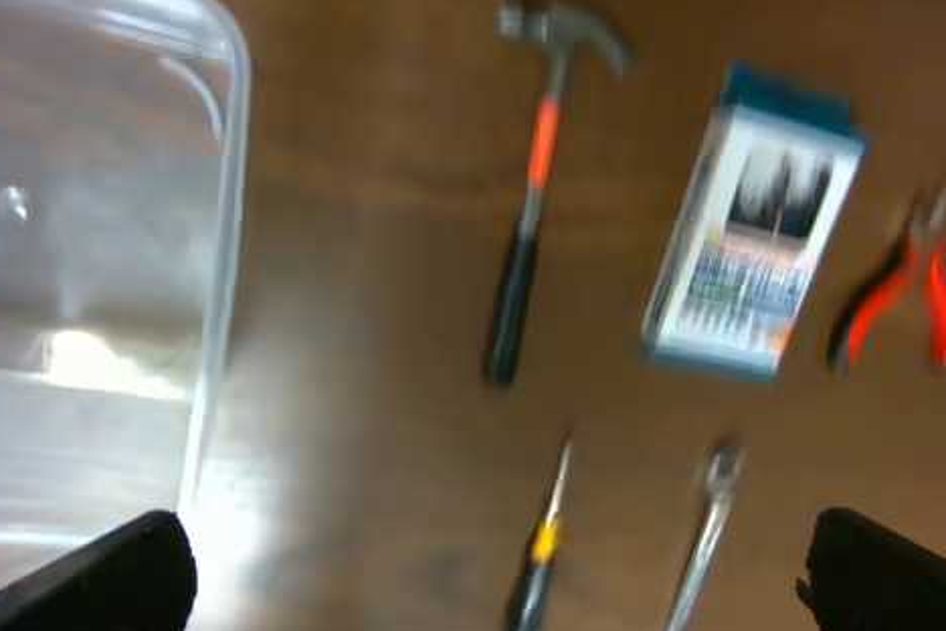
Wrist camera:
How far is the blue-and-white box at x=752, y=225 laterally from where the fingertips are (mm)? Answer: 130 millimetres to the right.
Would the hammer remain out ahead of the end effector after it moves 160 millimetres forward? Reply YES or NO. Answer: YES.
I need to line up with the metal wrench. How far sideways (mm)? Answer: 129 millimetres to the right.
Camera distance of the yellow-banded screwdriver (mm)? Answer: 371 millimetres.
Is the yellow-banded screwdriver leftward or rightward of the gripper? Answer: Right.
Give me the side offset to the hammer, measured from the fingertips. Answer in mm. Answer: 20 millimetres to the right.
